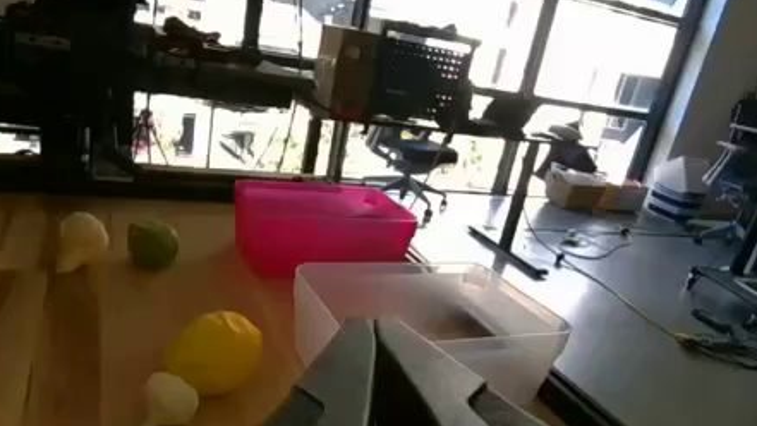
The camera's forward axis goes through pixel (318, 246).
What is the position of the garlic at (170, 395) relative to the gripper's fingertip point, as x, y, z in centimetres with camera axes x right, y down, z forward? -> (-10.3, 7.0, 22.1)
